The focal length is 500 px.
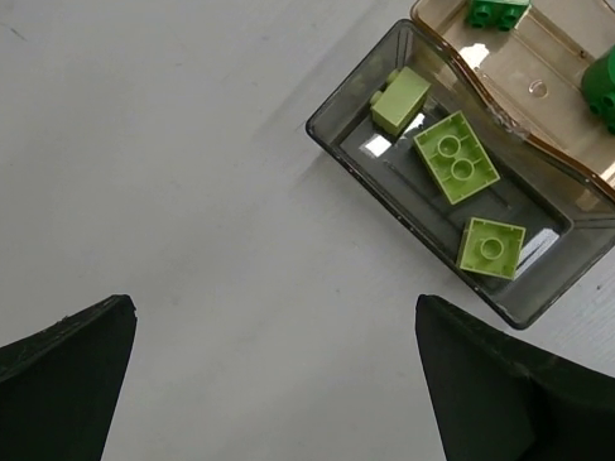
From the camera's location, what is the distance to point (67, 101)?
36.1cm

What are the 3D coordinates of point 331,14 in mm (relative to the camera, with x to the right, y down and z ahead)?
(16, -143, 334)

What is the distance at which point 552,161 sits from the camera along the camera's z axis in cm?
26.5

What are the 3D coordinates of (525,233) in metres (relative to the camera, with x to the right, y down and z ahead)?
(0.138, 0.002, 0.315)

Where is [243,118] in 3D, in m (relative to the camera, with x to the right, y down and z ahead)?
(-0.045, -0.077, 0.343)

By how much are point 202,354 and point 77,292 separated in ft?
0.349

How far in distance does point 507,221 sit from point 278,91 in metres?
0.172

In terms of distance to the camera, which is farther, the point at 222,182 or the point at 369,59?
the point at 222,182

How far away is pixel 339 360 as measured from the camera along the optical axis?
13.10 inches

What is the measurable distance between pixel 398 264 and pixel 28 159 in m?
0.283

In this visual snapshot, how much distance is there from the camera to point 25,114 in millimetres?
366

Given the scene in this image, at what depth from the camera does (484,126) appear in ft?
0.974

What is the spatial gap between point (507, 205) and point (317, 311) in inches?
5.51

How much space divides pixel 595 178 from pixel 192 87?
0.838 ft

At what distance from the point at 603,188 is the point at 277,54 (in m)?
0.214

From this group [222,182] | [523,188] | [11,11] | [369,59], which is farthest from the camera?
[11,11]

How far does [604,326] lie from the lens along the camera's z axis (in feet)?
1.017

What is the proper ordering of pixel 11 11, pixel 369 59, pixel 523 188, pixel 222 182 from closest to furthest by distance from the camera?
pixel 369 59 < pixel 523 188 < pixel 222 182 < pixel 11 11

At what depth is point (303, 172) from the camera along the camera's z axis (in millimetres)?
337

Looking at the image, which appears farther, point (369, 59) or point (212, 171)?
point (212, 171)

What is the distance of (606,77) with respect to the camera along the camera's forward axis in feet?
0.927

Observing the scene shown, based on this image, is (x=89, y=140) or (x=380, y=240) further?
(x=89, y=140)

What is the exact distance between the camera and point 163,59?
1.151 ft
